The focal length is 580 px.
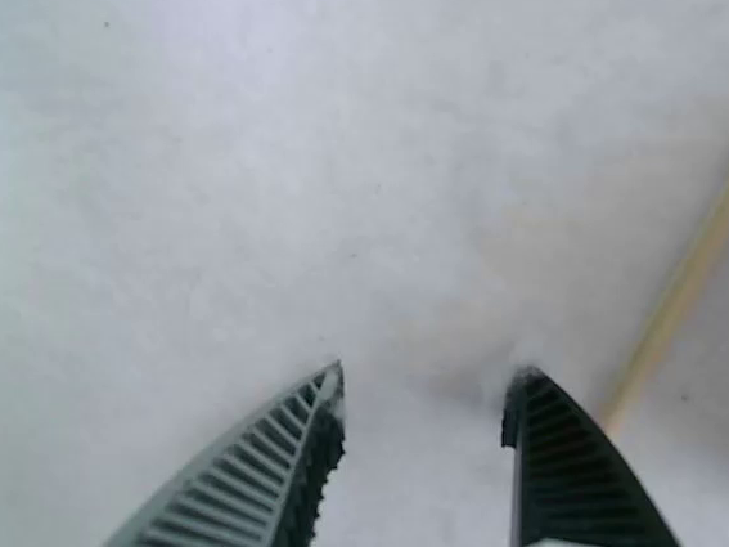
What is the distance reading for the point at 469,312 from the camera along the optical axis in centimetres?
12.6

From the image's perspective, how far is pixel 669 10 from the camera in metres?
0.111

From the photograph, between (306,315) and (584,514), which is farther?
(306,315)

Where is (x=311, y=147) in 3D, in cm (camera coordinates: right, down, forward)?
(-1.1, -2.6, 12.2)

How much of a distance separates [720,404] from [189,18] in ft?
0.446

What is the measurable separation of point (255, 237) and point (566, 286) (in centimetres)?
6.7

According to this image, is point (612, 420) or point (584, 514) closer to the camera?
point (584, 514)

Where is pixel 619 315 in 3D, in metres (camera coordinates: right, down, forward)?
(0.054, 0.009, 0.123)

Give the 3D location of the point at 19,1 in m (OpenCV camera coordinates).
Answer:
(-0.071, -0.056, 0.121)

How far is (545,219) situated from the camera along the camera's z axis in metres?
0.121

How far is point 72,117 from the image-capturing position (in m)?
0.125

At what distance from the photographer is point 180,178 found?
12.5 cm

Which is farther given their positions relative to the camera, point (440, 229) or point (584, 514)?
point (440, 229)

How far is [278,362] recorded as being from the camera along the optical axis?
0.432 ft

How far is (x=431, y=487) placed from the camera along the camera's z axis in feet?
0.441

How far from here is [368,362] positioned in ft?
0.426

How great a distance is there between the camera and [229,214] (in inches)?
4.96

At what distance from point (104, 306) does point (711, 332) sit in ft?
0.431

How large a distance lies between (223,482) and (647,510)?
6.6cm

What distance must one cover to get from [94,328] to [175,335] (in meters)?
0.019

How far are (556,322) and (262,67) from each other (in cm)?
8.1
